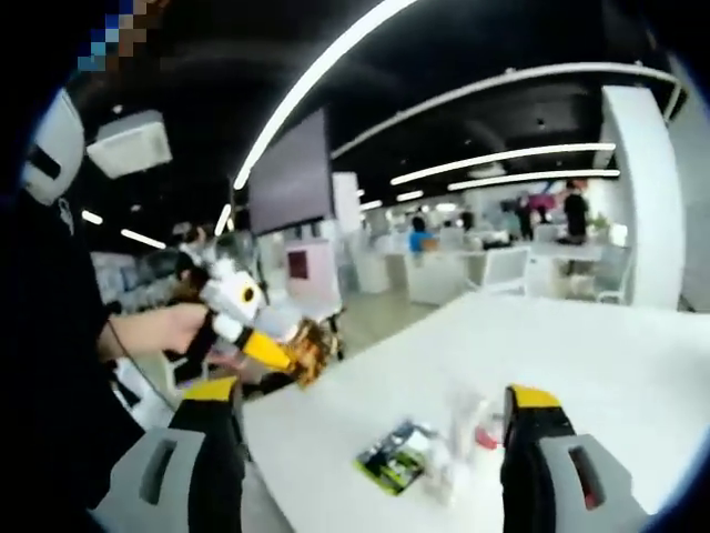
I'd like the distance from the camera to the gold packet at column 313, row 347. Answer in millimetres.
216
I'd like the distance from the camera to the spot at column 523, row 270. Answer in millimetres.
1676
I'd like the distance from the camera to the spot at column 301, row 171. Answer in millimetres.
657
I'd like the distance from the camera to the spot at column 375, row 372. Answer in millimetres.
617
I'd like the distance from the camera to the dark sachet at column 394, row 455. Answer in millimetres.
323
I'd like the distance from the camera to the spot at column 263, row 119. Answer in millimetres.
2210
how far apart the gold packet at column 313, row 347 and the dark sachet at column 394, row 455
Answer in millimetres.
282
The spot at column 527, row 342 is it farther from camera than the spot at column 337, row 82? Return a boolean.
False
